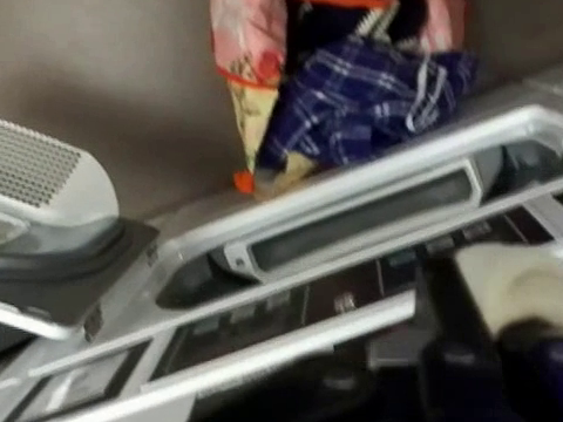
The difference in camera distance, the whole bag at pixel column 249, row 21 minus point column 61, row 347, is forty-two centimetres.
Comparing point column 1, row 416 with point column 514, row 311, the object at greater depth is point column 1, row 416.
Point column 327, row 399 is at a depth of eleven centimetres.
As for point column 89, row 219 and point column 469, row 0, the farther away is point column 469, row 0.
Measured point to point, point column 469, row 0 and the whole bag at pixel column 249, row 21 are fifty centimetres apart.
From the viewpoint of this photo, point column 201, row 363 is sixty-eight centimetres away.
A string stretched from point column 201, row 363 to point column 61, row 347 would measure thirty-one centimetres.
